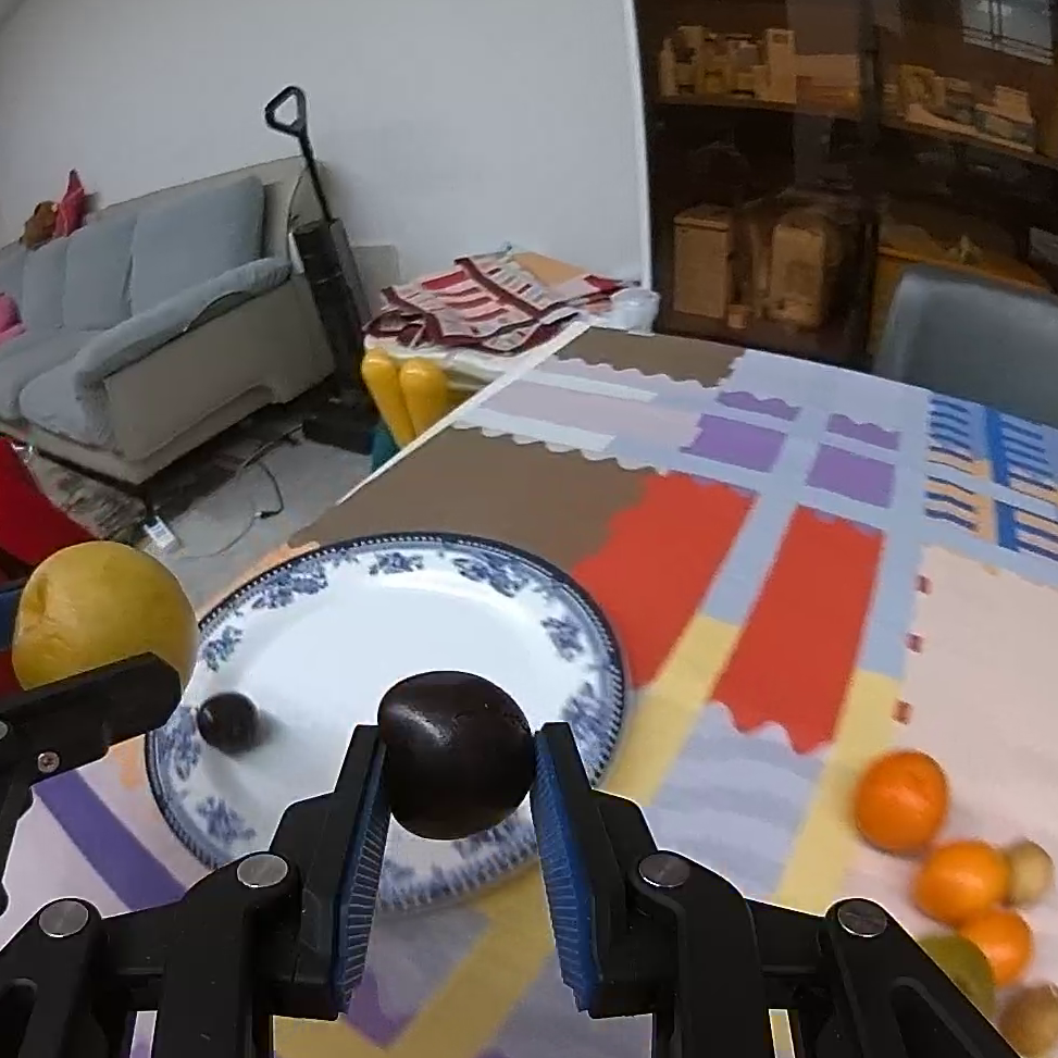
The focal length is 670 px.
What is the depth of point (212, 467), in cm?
209.3
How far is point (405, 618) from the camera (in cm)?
33.9
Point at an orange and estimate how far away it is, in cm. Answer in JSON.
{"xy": [899, 794], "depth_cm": 19.4}
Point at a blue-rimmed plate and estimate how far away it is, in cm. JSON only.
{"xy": [314, 642], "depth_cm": 33.3}
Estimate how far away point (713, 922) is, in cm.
6.6
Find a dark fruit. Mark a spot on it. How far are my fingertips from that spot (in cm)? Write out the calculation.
Where the fingertips would meet: at (466, 749), depth ≈ 12.9 cm
Dark fruit: at (459, 745), depth ≈ 10.6 cm
Ahead = object depth - fingertip depth = 10.6 - 12.9 = -2.3 cm
Right of the fingertips ≈ -0.1 cm
Down from the fingertips ≈ -0.7 cm
Total distance = √(ahead² + right² + down²) = √((-2.3)² + (-0.1)² + (-0.7)²) = 2.4 cm
